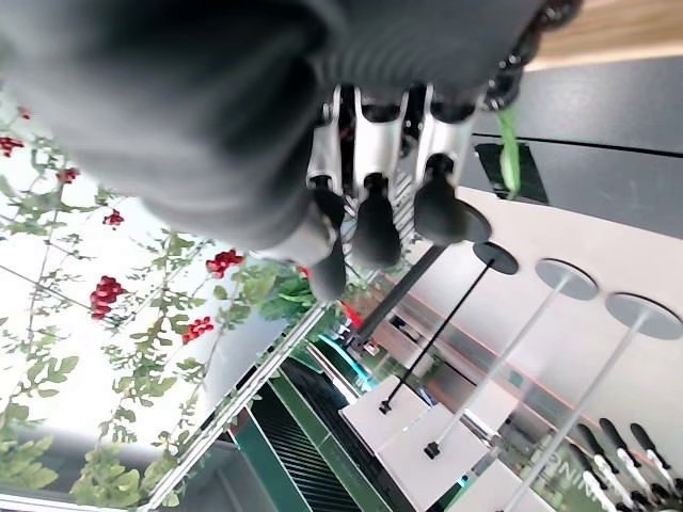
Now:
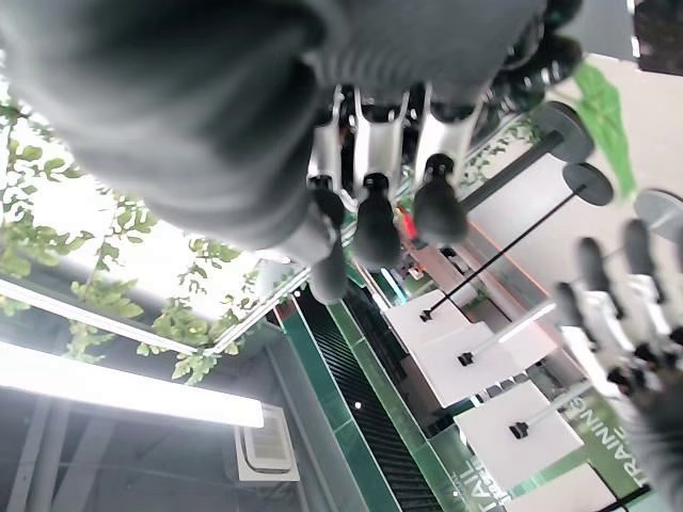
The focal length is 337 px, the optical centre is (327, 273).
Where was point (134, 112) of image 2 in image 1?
on the gripper
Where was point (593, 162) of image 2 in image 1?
[495, 241]
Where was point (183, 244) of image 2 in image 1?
[106, 384]
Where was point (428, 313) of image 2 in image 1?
[386, 403]
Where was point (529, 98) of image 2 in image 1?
moved
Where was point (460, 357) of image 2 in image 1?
[426, 449]
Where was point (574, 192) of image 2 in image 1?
[488, 265]
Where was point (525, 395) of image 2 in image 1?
[496, 478]
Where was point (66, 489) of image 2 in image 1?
out of view
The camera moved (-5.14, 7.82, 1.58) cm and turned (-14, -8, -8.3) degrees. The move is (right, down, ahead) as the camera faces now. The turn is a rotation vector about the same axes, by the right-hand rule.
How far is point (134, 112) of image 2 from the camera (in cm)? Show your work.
Match in image 1: it moves with the camera, so can't triangulate
Depth ≈ 5.1 cm
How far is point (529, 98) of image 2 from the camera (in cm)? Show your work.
Match in image 1: it moved, so can't triangulate
Depth ≈ 15.2 cm
